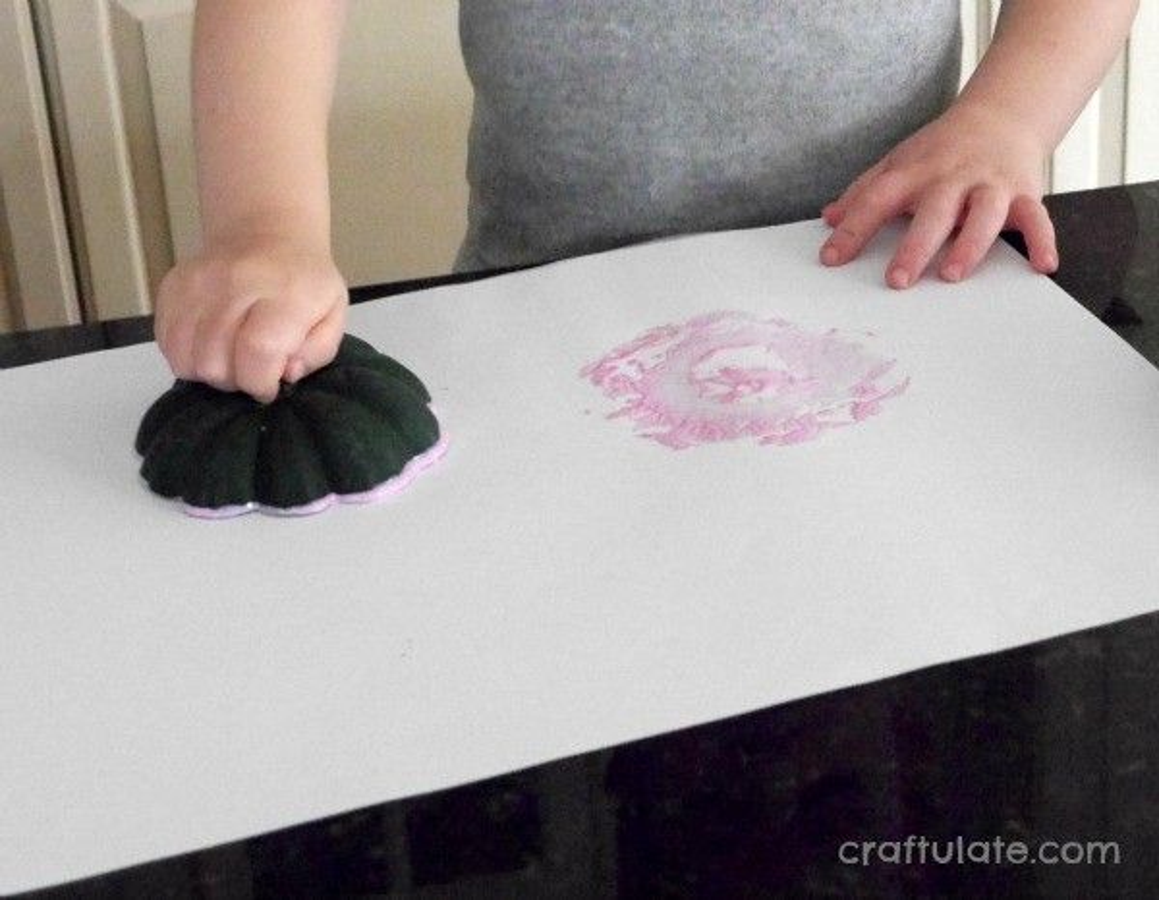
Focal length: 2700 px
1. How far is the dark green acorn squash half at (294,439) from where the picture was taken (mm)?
997
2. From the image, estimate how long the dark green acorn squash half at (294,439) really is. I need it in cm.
11.0
